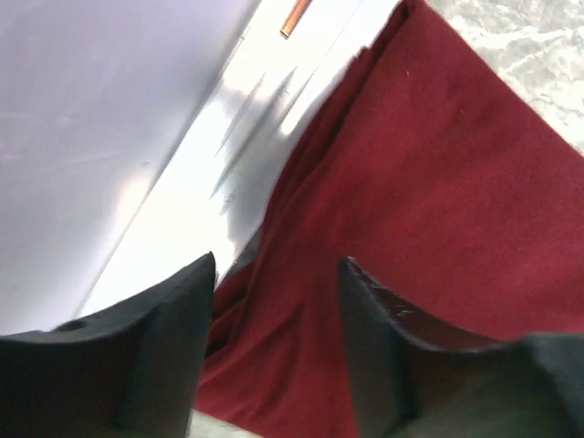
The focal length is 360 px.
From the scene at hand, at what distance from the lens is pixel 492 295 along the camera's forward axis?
0.626ft

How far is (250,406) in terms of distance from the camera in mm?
198

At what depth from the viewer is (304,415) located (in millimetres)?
204

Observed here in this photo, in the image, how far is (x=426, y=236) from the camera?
0.18 meters

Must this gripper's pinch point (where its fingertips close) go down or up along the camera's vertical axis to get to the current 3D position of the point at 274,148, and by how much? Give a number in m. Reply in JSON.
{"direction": "up", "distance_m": 0.052}

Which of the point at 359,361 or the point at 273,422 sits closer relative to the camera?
the point at 359,361

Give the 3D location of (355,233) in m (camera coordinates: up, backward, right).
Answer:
(-0.006, -0.179, 0.032)

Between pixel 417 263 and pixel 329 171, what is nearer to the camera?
pixel 329 171

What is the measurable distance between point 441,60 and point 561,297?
142 millimetres

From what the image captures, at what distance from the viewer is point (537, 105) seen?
16.6cm

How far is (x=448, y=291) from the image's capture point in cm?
19.0

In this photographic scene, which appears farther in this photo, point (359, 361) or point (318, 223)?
point (318, 223)

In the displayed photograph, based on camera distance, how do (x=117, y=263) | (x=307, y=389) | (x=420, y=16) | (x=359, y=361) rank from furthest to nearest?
(x=307, y=389) > (x=117, y=263) > (x=420, y=16) > (x=359, y=361)

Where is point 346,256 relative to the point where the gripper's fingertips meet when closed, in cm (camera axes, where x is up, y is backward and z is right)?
(0.0, -3.2, 3.4)

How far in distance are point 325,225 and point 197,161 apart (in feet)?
0.22

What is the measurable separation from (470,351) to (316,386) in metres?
0.18

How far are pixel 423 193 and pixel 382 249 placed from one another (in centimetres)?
3.4

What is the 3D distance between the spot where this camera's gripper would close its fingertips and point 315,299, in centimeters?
4.8

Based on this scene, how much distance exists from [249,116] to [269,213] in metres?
0.05

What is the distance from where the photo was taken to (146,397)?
79mm

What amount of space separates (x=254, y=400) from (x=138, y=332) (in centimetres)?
14.5

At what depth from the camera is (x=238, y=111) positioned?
0.16 metres

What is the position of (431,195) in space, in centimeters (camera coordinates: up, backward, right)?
(1.3, -17.4, 6.9)

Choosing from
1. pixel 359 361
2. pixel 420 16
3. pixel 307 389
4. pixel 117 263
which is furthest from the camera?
pixel 307 389

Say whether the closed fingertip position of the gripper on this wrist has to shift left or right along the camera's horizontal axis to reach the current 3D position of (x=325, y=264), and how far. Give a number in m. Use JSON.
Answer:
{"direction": "right", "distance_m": 0.024}

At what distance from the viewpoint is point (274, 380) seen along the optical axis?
196 mm

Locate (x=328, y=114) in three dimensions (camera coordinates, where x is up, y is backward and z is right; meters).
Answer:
(0.048, -0.162, 0.017)
